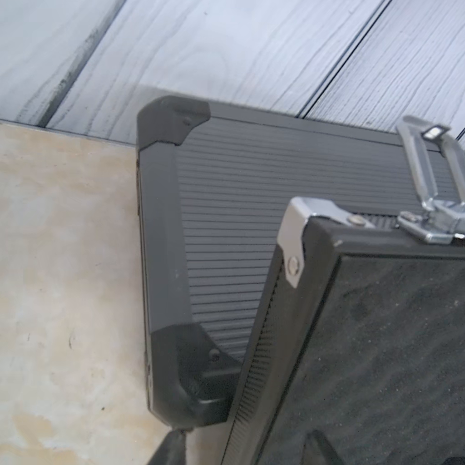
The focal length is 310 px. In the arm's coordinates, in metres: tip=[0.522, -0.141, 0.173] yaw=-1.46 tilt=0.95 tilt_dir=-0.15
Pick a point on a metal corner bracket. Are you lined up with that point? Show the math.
Metal corner bracket: at (303, 208)
Going straight down, the gripper lands at: (189, 427)
Offset right in the image ≈ 0.013 m
Offset up in the image ≈ 0.061 m
Image right, in the arm's axes = (cos(yaw), sin(yaw)) = (cos(-1.46), sin(-1.46)) = (0.111, -0.994)
Image up, in the arm's axes = (-sin(yaw), cos(yaw)) = (0.994, 0.111)
Move = offset right * image right + offset up * image up = 0.013 * (0.111, -0.994) + 0.061 * (0.994, 0.111) = (0.062, -0.006) m
New position = tip + move = (0.522, -0.141) + (0.062, -0.006) = (0.584, -0.147) m
Length of the move = sqrt(0.062^2 + (-0.006)^2) = 0.062 m
Lined up (within 0.02 m)? 0.062 >= 0.02, so no
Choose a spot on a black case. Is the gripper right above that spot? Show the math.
Black case: at (227, 161)
Going straight down, the gripper lands at: (189, 427)
Offset right in the image ≈ 0.013 m
Offset up in the image ≈ 0.145 m
Image right, in the arm's axes = (cos(yaw), sin(yaw)) = (cos(-1.46), sin(-1.46)) = (0.111, -0.994)
Image up, in the arm's axes = (-sin(yaw), cos(yaw)) = (0.994, 0.111)
Move = offset right * image right + offset up * image up = 0.013 * (0.111, -0.994) + 0.145 * (0.994, 0.111) = (0.146, 0.003) m
New position = tip + move = (0.522, -0.141) + (0.146, 0.003) = (0.668, -0.138) m
Length of the move = sqrt(0.146^2 + 0.003^2) = 0.146 m
Lined up (within 0.02 m)? 0.146 >= 0.02, so no
